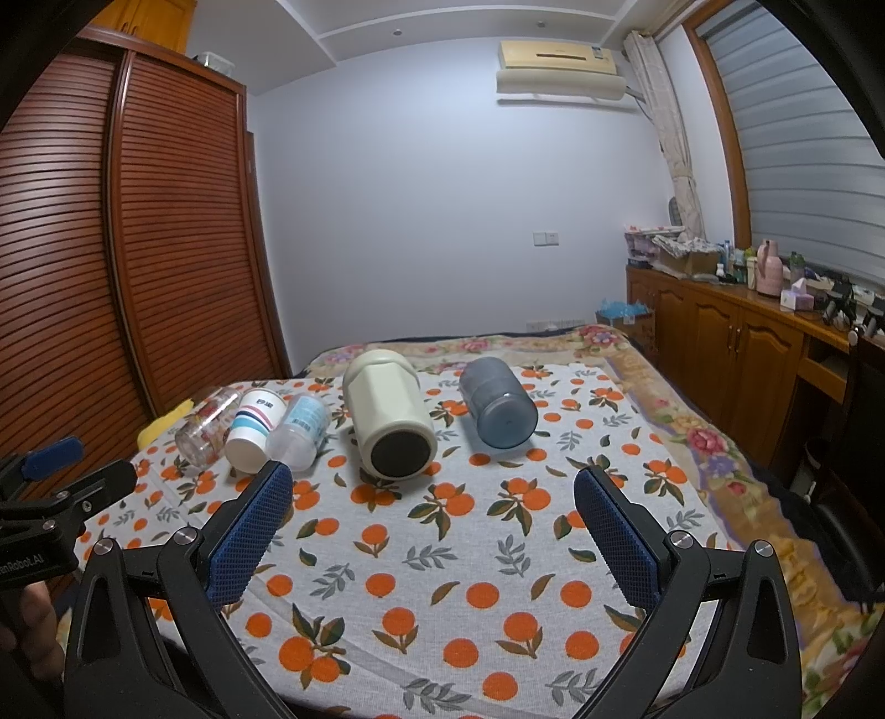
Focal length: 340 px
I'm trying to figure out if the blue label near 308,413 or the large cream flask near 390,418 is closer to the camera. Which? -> the large cream flask
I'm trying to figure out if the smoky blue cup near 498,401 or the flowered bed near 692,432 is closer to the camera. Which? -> the smoky blue cup
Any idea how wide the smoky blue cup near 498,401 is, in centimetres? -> 6cm
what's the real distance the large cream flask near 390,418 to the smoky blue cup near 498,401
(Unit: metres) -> 0.10m
